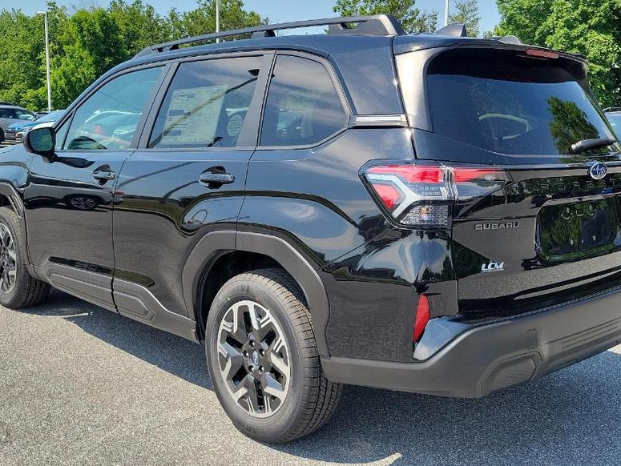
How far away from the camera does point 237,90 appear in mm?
3437

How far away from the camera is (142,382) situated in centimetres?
392

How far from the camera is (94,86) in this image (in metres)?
4.49

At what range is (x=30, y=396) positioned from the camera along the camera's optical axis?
144 inches

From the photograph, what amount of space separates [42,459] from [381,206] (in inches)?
72.5

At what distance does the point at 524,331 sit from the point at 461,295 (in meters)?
0.30

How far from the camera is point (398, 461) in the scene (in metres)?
3.04

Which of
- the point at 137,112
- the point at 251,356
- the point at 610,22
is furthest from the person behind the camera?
the point at 610,22

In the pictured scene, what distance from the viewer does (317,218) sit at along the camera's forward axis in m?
2.79

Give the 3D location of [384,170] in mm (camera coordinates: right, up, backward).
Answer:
(286, 240, -2624)

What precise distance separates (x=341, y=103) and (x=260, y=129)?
0.50 m

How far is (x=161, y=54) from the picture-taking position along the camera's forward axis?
409cm

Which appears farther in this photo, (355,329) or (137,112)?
(137,112)

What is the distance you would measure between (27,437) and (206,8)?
5884 centimetres

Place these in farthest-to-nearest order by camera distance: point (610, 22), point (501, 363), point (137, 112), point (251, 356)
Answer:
point (610, 22) → point (137, 112) → point (251, 356) → point (501, 363)

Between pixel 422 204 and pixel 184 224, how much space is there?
1.35 m

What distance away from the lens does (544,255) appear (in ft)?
9.21

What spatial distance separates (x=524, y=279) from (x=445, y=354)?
0.50 m

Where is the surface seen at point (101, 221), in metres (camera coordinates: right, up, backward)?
(-1.23, 0.07, -4.00)

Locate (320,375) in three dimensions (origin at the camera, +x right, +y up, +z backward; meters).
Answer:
(0.04, -0.61, -2.91)

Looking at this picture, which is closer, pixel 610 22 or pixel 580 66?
pixel 580 66

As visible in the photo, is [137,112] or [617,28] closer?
[137,112]

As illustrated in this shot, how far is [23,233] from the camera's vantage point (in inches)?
191
